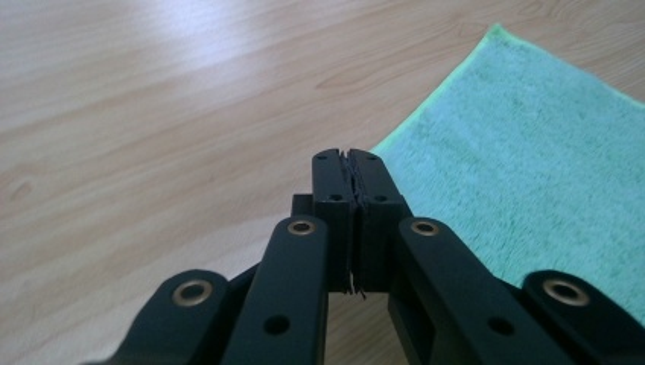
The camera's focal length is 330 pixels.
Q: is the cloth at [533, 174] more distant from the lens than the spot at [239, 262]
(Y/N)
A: Y
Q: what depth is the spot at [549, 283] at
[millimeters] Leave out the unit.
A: 63
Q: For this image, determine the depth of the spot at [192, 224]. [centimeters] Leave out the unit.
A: 15.0
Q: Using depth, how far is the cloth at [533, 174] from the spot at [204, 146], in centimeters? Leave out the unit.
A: 18.1
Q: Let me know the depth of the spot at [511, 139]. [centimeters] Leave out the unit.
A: 19.6
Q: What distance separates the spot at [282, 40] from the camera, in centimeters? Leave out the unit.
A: 22.2
